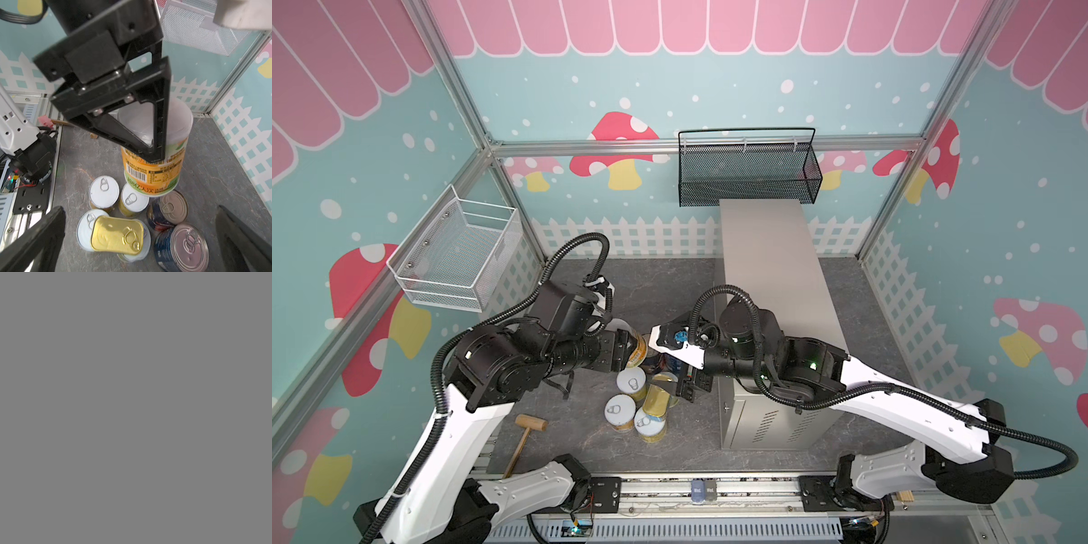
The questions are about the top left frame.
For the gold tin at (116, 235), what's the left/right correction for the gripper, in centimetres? left 4.3 cm
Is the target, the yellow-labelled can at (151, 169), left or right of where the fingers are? right
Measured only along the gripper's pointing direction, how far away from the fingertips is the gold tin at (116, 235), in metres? ~0.117 m
